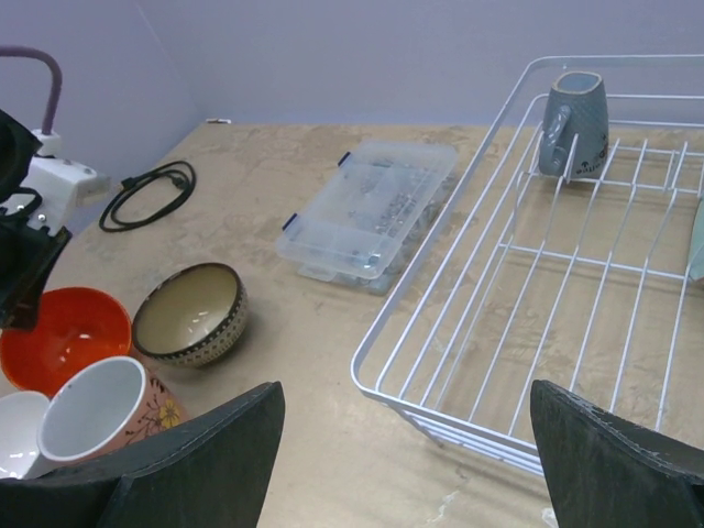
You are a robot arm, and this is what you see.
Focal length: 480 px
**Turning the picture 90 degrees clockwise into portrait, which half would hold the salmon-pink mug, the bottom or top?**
top

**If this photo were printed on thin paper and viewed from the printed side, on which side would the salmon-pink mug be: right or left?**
left

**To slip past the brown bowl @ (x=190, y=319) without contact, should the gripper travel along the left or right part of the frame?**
right

